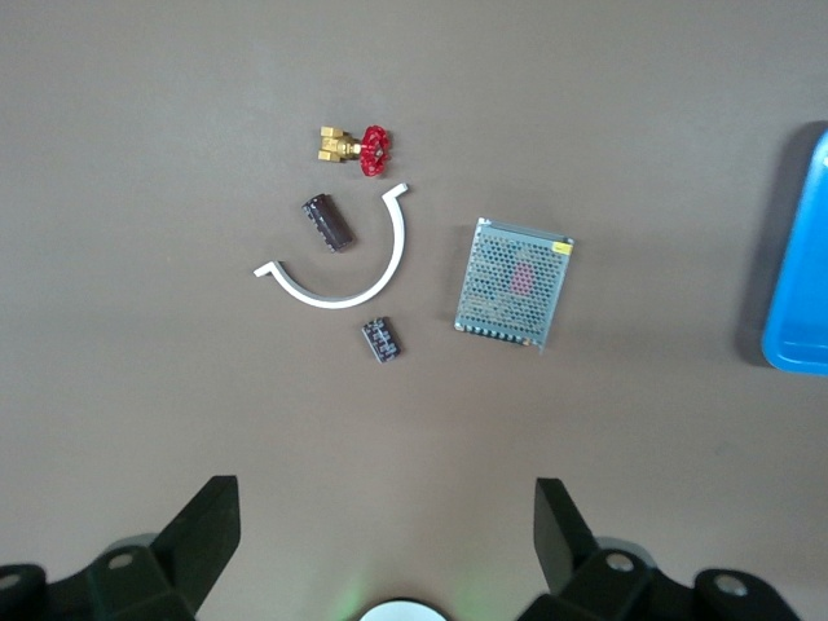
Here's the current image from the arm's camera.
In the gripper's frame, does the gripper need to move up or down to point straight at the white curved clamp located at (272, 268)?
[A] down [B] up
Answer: [B]
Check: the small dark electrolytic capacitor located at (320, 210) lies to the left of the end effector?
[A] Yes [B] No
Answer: [A]
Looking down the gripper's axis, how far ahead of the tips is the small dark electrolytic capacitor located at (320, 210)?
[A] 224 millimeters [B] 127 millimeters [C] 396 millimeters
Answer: [C]
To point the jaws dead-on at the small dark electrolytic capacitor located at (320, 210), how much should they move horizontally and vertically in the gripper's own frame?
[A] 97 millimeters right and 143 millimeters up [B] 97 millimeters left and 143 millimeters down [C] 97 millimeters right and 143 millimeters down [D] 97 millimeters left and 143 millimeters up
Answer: [D]
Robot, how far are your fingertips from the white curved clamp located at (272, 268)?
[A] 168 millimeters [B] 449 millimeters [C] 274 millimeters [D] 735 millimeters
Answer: [B]
